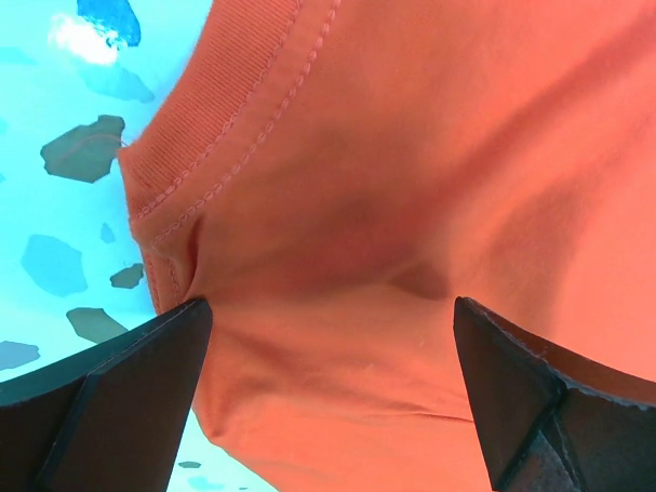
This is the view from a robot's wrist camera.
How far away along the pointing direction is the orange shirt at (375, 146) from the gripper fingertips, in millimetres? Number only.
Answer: 26
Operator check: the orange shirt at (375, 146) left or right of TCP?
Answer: right
